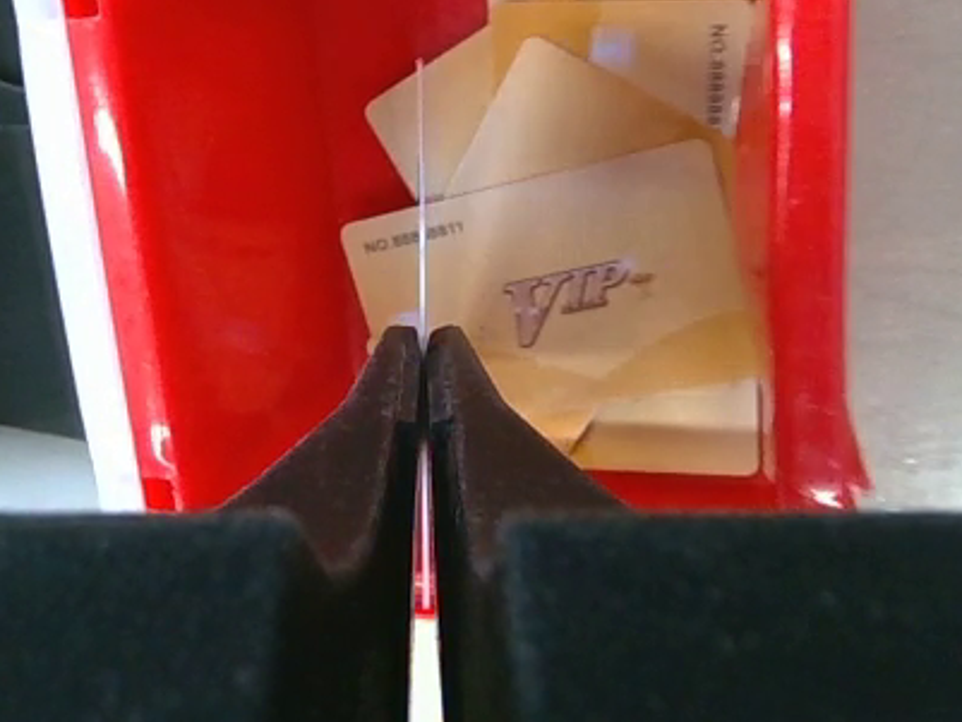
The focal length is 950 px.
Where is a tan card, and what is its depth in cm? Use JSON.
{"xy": [680, 51], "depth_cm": 19.4}
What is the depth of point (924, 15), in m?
0.19
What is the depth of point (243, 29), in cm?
19.0
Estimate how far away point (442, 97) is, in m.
0.21
